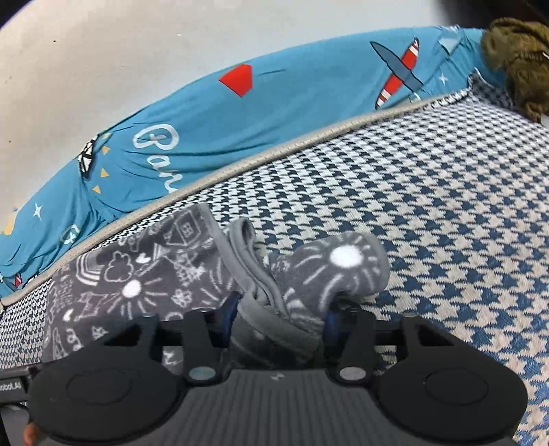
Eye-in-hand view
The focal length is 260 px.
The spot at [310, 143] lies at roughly 16.2 in from the camera.
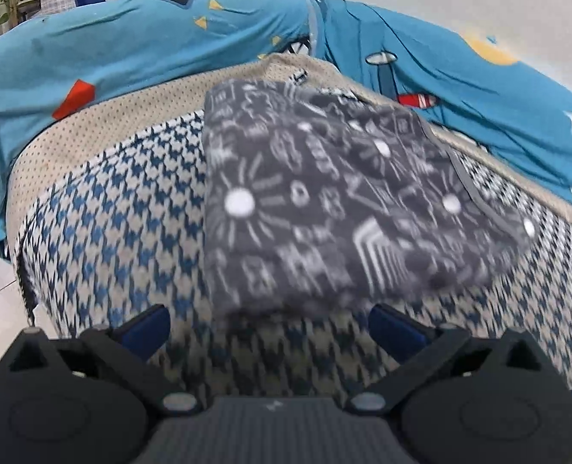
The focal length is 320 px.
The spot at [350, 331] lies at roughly 8.2 in from the camera.
